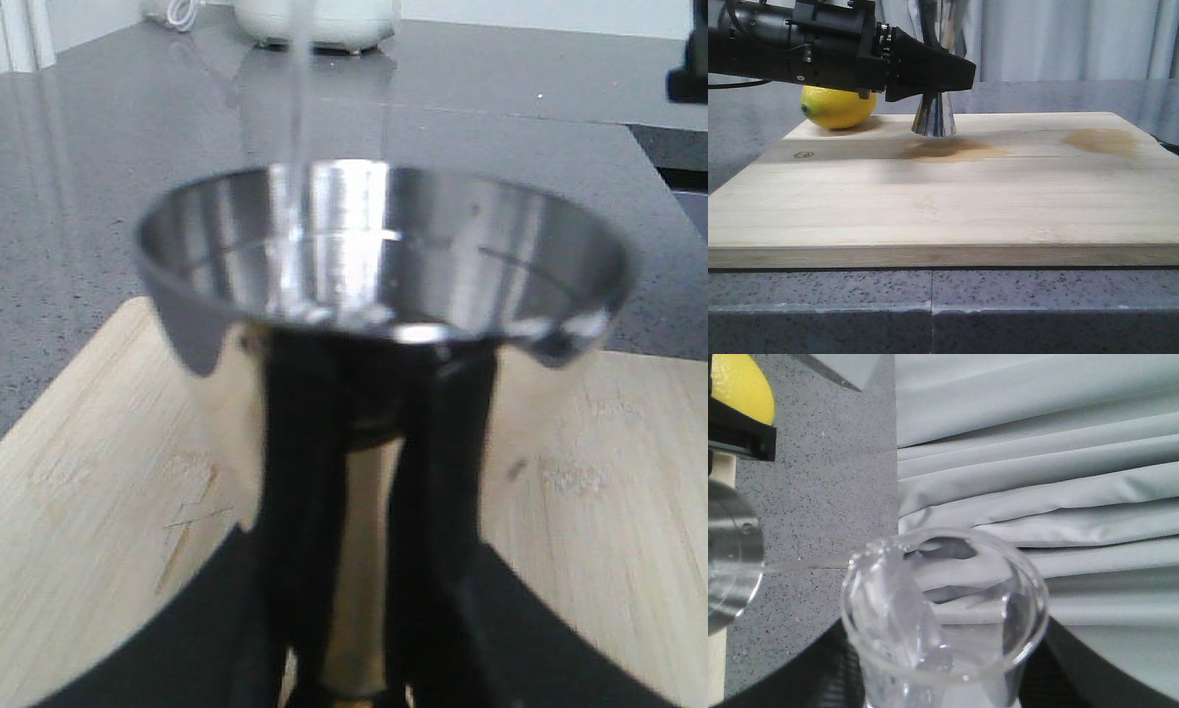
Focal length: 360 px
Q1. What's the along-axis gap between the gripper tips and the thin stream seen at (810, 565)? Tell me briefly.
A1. 23.9 centimetres along the approach axis.

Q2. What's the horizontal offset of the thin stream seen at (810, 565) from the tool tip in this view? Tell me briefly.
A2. Looks like 13.8 centimetres left.

